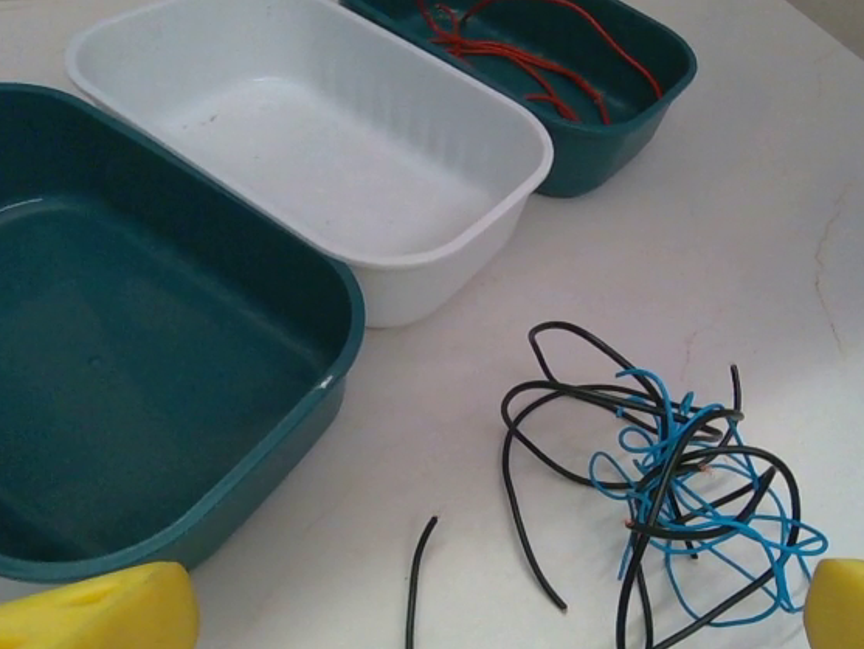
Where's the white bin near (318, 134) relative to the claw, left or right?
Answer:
left
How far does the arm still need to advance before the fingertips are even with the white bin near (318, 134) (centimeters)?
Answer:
roughly 35.8 cm
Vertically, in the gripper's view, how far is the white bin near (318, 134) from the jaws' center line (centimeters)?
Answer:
3.6 cm up
